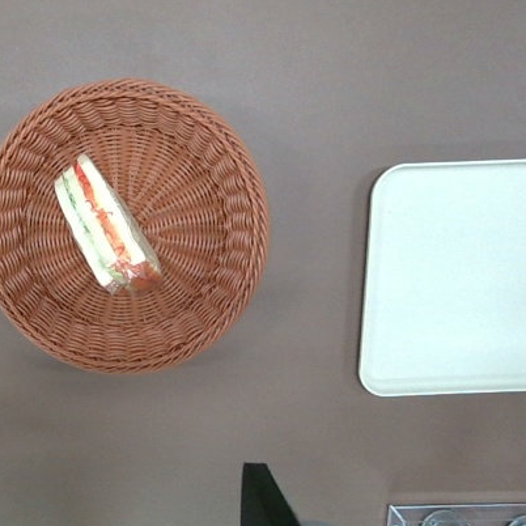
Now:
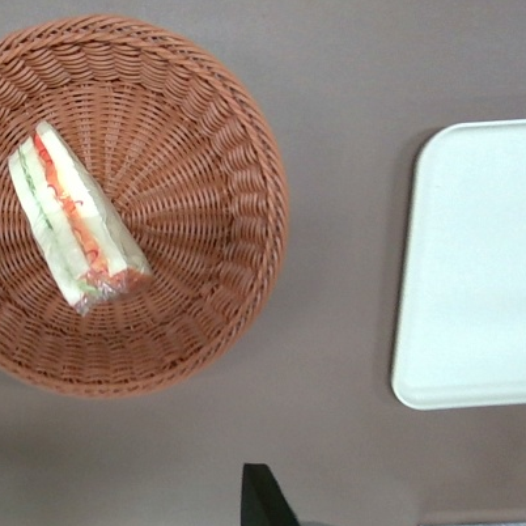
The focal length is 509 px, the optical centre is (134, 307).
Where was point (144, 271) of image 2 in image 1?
[157, 270]
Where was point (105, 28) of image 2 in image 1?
[133, 88]
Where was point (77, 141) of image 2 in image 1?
[108, 170]
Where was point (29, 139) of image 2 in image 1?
[71, 167]
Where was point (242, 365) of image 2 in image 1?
[235, 356]
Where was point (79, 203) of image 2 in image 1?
[110, 213]
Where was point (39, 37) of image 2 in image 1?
[84, 93]
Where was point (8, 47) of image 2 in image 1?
[61, 100]
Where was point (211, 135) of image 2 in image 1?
[210, 168]
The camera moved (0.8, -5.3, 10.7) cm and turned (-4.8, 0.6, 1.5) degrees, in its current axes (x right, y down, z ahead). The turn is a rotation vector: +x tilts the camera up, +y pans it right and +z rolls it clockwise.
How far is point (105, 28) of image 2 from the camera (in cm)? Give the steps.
In image 1: (133, 88)
Lens distortion: small
With the camera's turn undone = (133, 88) rotated by (4.8, -0.6, -1.5) degrees = (121, 36)
Disparity in x = 121 - 105 = 16 px
Pixels from centre = 121 - 134 = -13 px
Depth = (focal length · move right - pixels from centre · move ahead) / disparity = (509 · 0.8 - (-13) · 10.7) / 16 = (407.2 - (-139.1)) / 16 = 546.3 / 16 = 34.1 cm
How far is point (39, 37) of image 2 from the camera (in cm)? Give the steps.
In image 1: (84, 93)
Lens distortion: small
With the camera's turn undone = (84, 93) rotated by (4.8, -0.6, -1.5) degrees = (70, 42)
Disparity in x = 70 - 39 = 31 px
Pixels from centre = 70 - 134 = -64 px
Depth = (focal length · move right - pixels from centre · move ahead) / disparity = (509 · 0.8 - (-64) · 10.7) / 31 = (407.2 - (-684.8)) / 31 = 1092 / 31 = 35.2 cm
